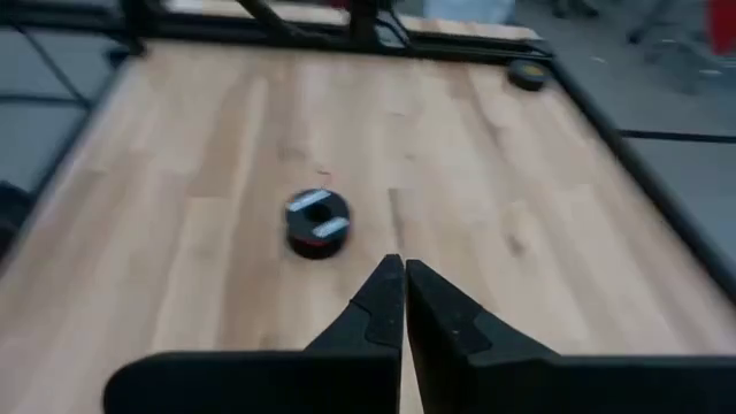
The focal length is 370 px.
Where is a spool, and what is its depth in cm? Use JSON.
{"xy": [317, 212], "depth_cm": 38.0}
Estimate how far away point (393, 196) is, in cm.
44.6
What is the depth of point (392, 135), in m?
0.521
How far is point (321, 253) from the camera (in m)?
0.379
